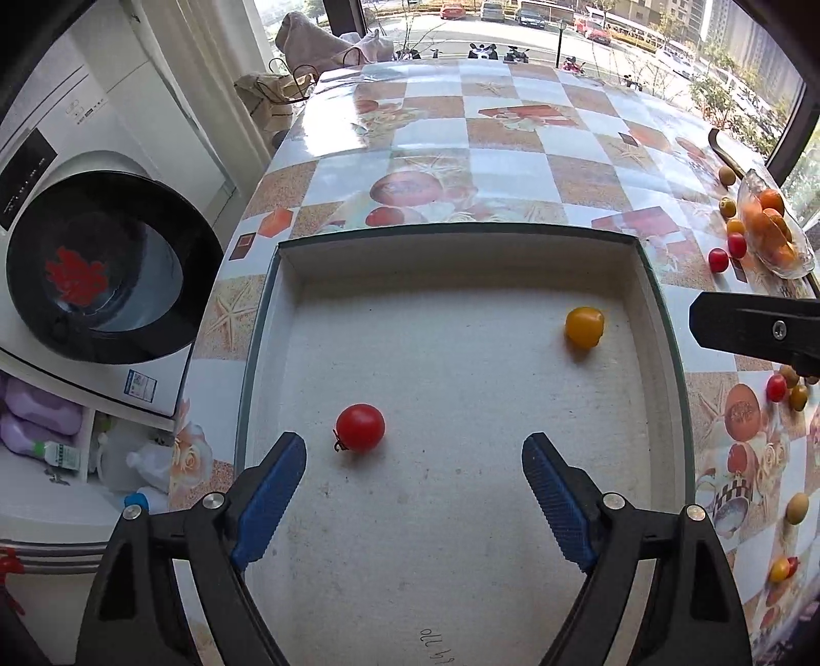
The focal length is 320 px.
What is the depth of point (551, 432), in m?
0.141
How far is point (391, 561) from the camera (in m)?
0.126
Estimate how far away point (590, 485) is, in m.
0.075
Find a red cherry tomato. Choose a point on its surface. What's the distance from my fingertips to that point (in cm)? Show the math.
Where the fingertips would meet: at (412, 432), depth ≈ 13.1 cm
Red cherry tomato: at (360, 426), depth ≈ 13.6 cm
Ahead = object depth − fingertip depth = 13.6 − 13.1 = 0.5 cm
Right of the fingertips ≈ -2.3 cm
Down from the fingertips ≈ -0.1 cm
Straight-line distance = √(ahead² + right² + down²) = √(0.5² + (-2.3)² + (-0.1)²) = 2.4 cm
